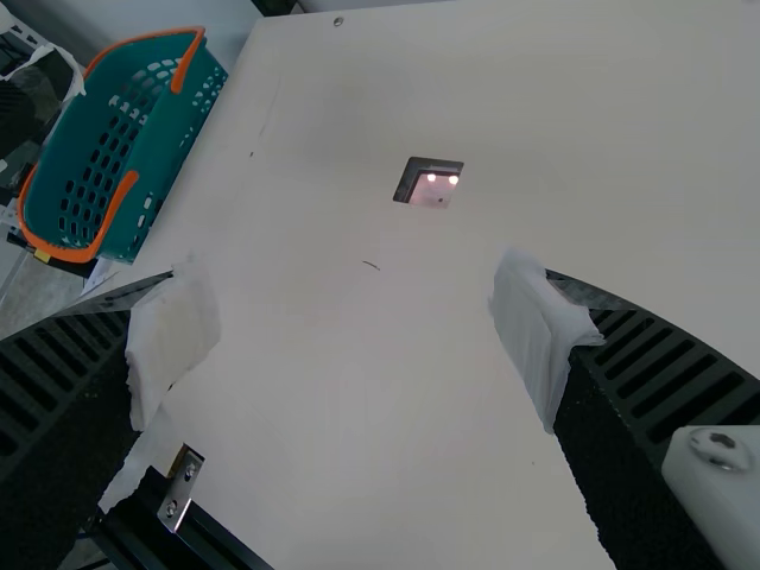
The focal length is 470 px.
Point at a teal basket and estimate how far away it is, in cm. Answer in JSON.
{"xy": [93, 195], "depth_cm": 77.3}
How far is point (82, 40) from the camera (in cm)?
110.7
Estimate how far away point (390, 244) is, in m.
0.447
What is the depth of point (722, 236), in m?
0.321
